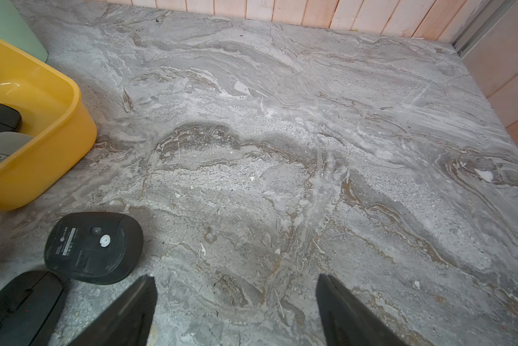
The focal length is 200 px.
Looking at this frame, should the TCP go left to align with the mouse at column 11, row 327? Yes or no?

Yes.

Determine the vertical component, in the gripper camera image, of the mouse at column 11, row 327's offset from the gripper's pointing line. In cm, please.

Down by 9.4 cm.

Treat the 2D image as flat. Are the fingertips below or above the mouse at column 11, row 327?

Above.

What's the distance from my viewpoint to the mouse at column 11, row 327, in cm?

Approximately 16.6 cm.

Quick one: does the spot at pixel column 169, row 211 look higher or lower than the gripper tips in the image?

Higher.

